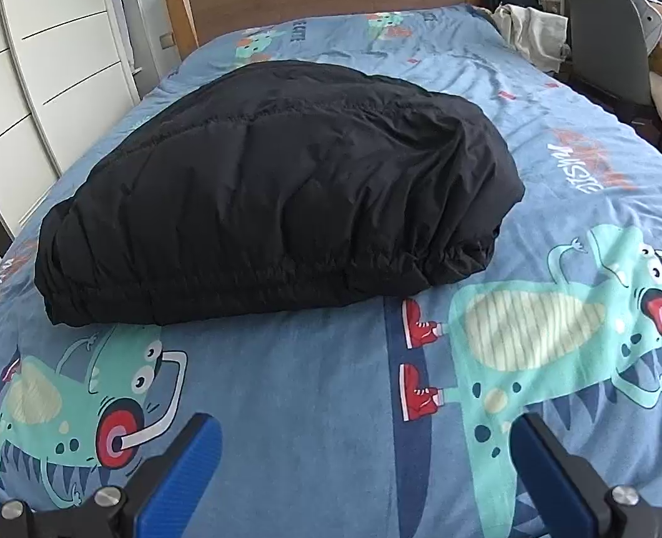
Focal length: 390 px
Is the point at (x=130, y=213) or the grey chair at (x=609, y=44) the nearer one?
the point at (x=130, y=213)
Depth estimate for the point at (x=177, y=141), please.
0.386 m
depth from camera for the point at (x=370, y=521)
0.247 m
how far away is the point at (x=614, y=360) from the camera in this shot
0.279 m
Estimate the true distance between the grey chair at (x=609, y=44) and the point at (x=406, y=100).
1.373 m
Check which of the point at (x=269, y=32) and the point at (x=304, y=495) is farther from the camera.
the point at (x=269, y=32)
